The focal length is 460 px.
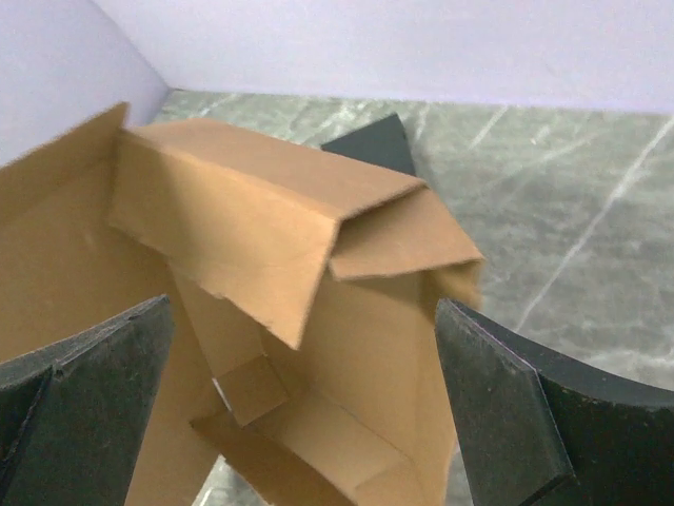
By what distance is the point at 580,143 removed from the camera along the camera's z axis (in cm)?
44.0

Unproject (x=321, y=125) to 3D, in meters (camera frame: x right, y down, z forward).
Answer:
(-0.021, -0.171, 0.615)

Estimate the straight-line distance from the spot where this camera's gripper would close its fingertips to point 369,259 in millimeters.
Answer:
47

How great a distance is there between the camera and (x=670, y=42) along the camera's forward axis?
1.203 feet

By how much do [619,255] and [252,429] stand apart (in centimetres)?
34.7

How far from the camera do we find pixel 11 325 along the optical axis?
24.1 centimetres

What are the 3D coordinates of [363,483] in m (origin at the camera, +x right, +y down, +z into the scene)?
(0.021, 0.185, 0.367)

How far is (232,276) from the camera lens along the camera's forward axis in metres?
0.23

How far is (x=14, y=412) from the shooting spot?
0.231ft

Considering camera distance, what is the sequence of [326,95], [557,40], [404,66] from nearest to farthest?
1. [557,40]
2. [404,66]
3. [326,95]

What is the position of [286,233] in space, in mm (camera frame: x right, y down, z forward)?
(-22, -9, 204)

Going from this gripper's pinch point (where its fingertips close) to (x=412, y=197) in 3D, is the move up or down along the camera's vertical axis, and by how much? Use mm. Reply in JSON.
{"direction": "up", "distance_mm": 45}

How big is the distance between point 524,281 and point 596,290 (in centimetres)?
5.5

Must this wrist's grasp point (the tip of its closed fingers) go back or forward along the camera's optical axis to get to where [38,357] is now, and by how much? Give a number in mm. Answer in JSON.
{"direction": "back", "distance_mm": 57}

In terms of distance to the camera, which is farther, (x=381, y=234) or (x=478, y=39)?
(x=478, y=39)

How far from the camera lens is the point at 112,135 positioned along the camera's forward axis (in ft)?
0.88

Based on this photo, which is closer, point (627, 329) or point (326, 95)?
point (627, 329)

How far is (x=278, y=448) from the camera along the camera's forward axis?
399mm

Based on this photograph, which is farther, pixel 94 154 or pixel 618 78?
pixel 618 78

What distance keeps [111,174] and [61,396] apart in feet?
0.74

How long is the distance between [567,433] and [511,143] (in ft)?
1.48

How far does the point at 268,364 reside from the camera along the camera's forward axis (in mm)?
426

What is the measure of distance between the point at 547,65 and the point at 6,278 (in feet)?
1.54

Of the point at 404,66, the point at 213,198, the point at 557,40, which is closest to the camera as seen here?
the point at 213,198

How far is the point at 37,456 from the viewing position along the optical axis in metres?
0.08

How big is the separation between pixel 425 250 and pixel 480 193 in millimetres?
300

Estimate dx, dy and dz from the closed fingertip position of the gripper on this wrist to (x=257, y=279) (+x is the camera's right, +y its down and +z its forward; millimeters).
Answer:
(-27, -5, 69)
